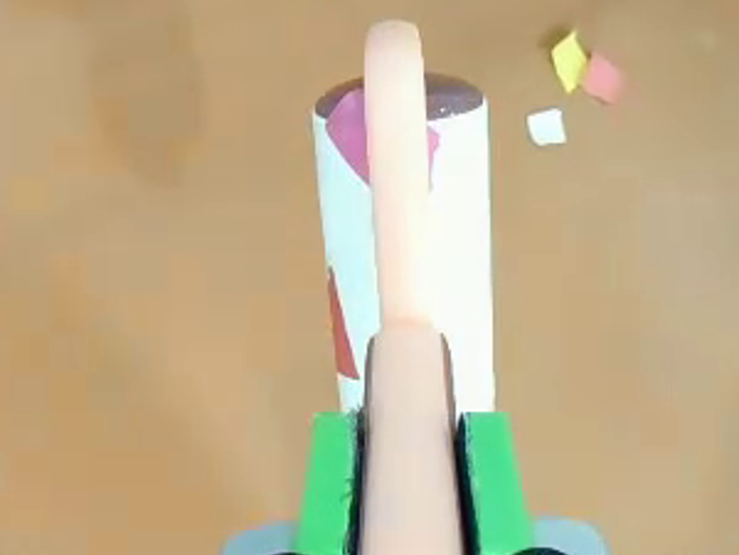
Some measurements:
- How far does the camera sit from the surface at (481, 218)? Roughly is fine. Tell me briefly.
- 20cm, roughly.
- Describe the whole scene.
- A white cylindrical object with a dark end and purple and red patches is on a tan-brown surface. A long, pale peach object is in front of it, between the green pads of a gripper at the bottom. Small yellow, pink and white scraps lie at the upper right.
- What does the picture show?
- A gripper with green pads has a long, pale peach object between its jaws, over a white cylinder with coloured patches on a tan surface.
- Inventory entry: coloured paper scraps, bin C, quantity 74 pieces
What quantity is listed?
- 74 pieces
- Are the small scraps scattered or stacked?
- Lying loose on the surface
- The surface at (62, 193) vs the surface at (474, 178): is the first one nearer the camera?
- No
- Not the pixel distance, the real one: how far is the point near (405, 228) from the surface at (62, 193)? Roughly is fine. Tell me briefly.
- Estimated: 24cm.
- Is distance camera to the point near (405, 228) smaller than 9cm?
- No
